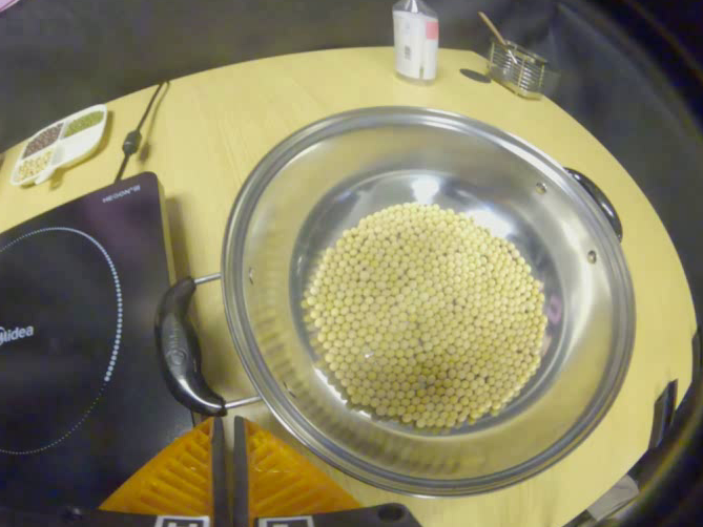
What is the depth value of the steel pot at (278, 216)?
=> Approximately 21.5 centimeters.
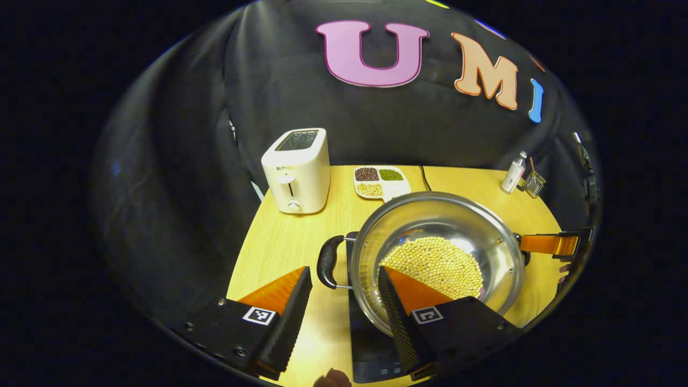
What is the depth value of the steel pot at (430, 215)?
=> Approximately 25.6 centimeters.
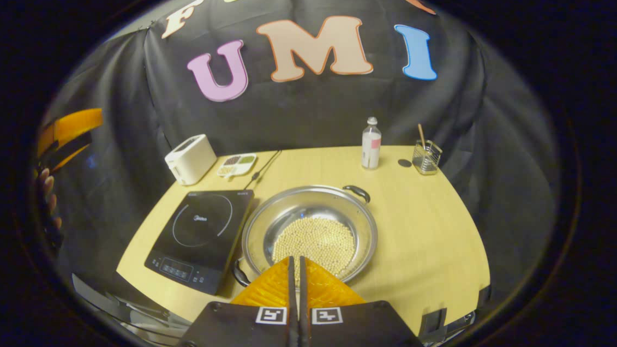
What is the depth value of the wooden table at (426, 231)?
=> Approximately 34.0 centimeters.
